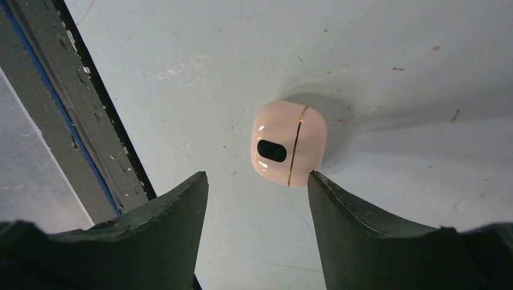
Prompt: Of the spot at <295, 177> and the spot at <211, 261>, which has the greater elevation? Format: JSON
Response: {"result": "spot at <295, 177>"}

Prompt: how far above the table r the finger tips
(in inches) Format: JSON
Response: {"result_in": 1.4}

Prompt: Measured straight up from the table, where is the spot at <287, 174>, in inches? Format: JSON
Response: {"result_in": 1.0}

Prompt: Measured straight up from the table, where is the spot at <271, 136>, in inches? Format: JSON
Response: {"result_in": 0.9}

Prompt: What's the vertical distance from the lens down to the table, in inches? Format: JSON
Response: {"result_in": 6.0}

